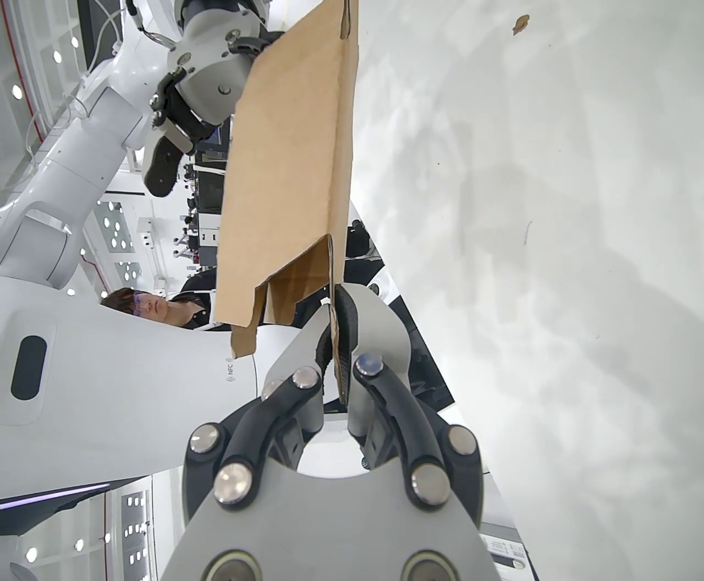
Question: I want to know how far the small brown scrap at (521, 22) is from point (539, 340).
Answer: Close to 24.2 centimeters.

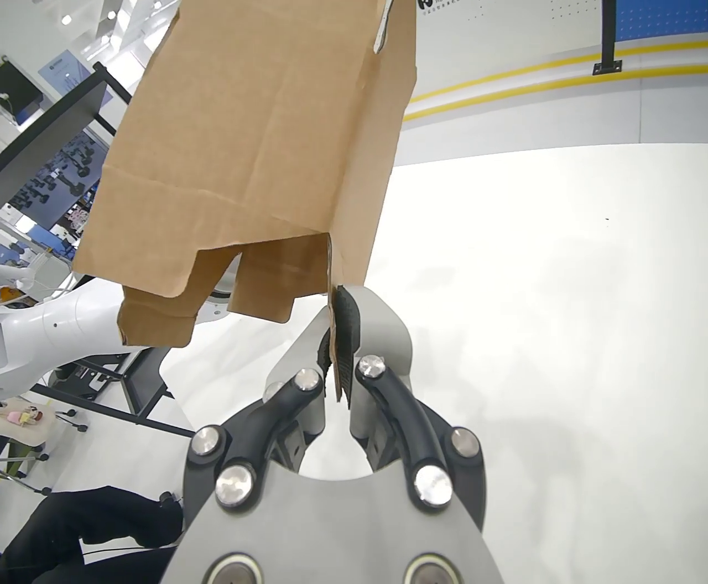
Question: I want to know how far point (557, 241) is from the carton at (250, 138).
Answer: Close to 33.2 centimeters.

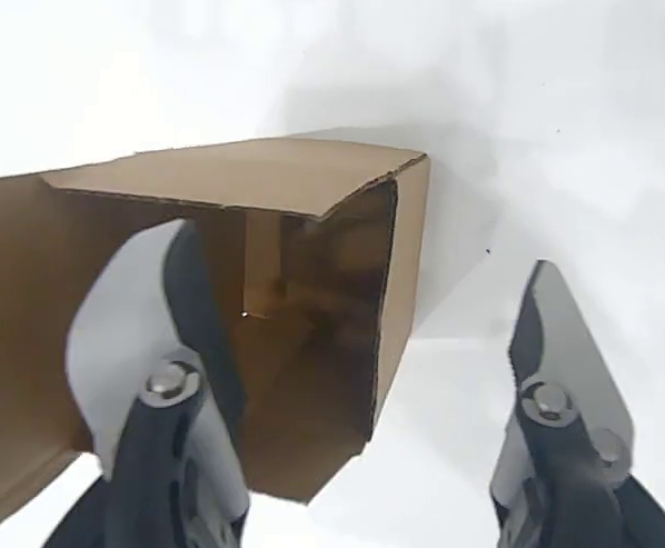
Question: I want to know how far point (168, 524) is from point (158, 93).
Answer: Close to 20.9 centimeters.

